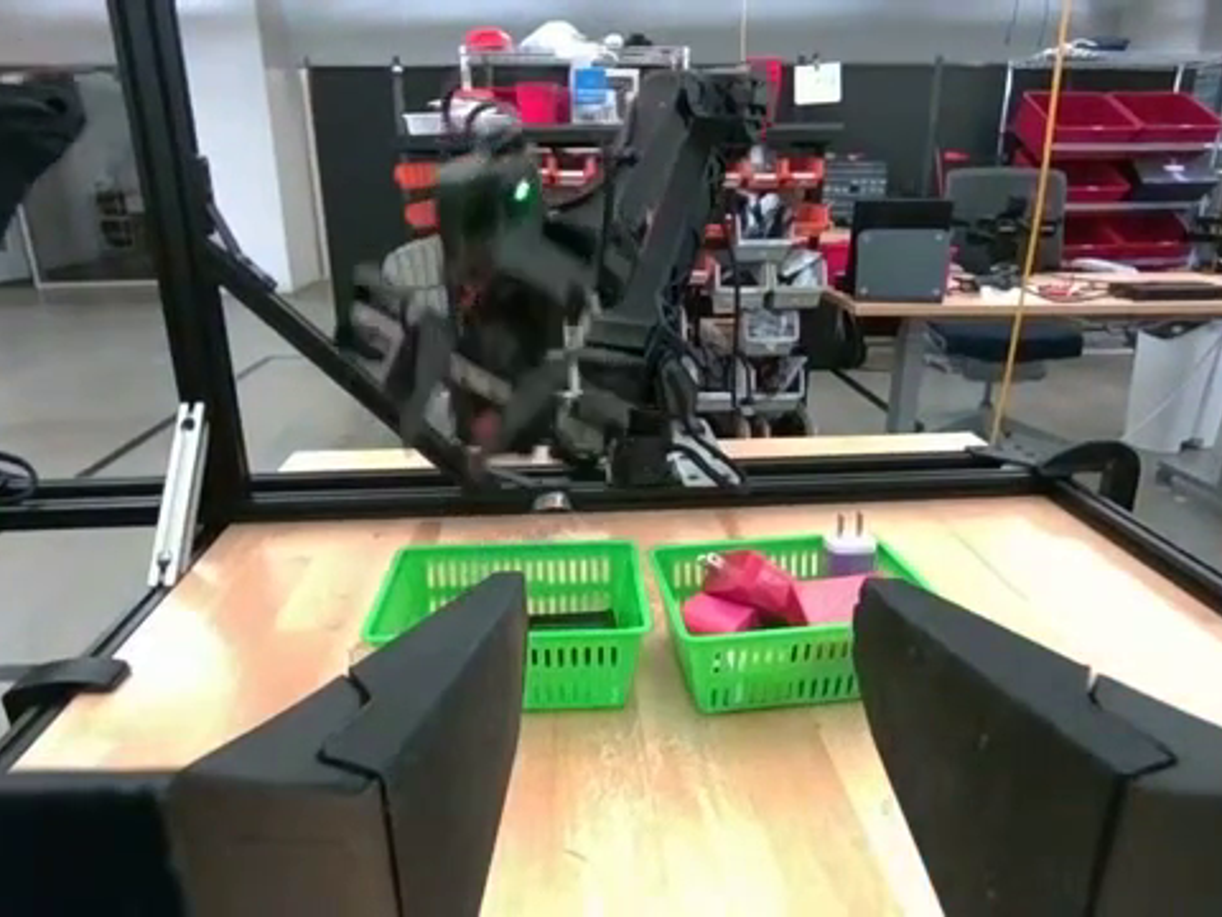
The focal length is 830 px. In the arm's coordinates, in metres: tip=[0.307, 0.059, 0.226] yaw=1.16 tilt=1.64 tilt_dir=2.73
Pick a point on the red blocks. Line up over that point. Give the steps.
Red blocks: pixel (744, 592)
Where the gripper would land: below the picture
Offset right in the picture ≈ 0.063 m
Offset up in the picture ≈ 0.342 m
Picture right, in the arm's axes = (cos(yaw), sin(yaw)) = (cos(1.16), sin(1.16)) = (0.399, 0.917)
Picture up, in the arm's axes = (-sin(yaw), cos(yaw)) = (-0.917, 0.399)
Move = offset right × picture right + offset up × picture up = 0.063 × (0.399, 0.917) + 0.342 × (-0.917, 0.399) = (-0.288, 0.194) m
Goal = tip + move = (0.307, 0.059) + (-0.288, 0.194) = (0.019, 0.253) m
Length of the move = √((-0.288)² + 0.194²) = 0.347 m
Lined up already (within 0.02 m)? 0.347 ≥ 0.02, so no
